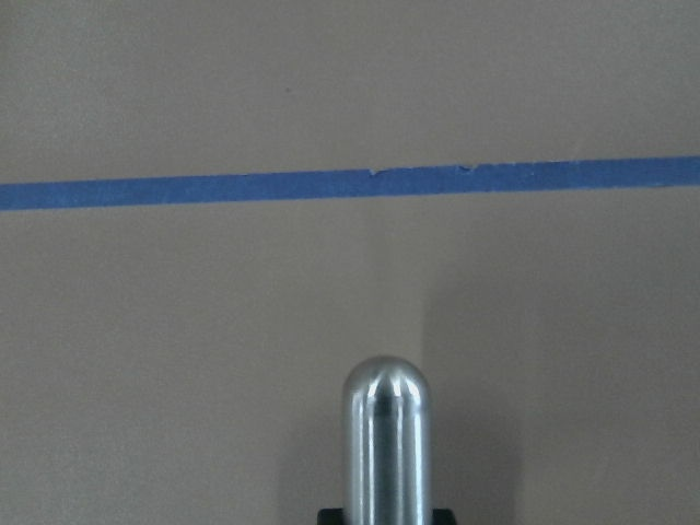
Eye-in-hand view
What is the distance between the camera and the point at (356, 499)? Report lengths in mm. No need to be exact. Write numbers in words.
one hundred fifty-five millimetres
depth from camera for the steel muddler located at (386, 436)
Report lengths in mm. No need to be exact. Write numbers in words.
one hundred fifty-six millimetres
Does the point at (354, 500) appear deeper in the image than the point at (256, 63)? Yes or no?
no
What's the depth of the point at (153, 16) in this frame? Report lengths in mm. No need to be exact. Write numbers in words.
one hundred eighty-six millimetres
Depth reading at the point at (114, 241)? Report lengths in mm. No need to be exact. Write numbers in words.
one hundred eighty-seven millimetres
